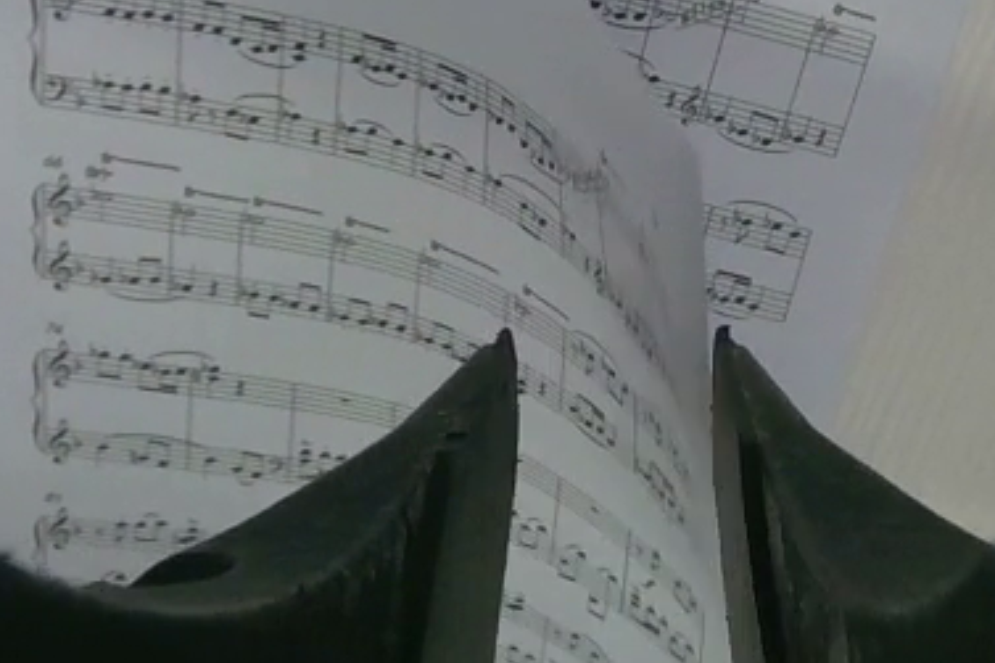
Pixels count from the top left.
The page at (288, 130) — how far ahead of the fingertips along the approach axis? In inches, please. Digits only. 3.2
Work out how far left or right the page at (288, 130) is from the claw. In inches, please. 2.9 left
